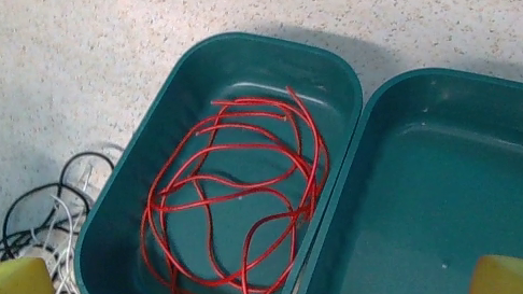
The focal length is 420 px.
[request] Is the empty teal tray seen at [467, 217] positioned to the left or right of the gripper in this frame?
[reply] Right.
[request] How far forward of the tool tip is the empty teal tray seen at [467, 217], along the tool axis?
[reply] Roughly 0.182 metres.
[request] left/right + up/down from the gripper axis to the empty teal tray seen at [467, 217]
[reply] Right: 0.158 metres, down: 0.129 metres.
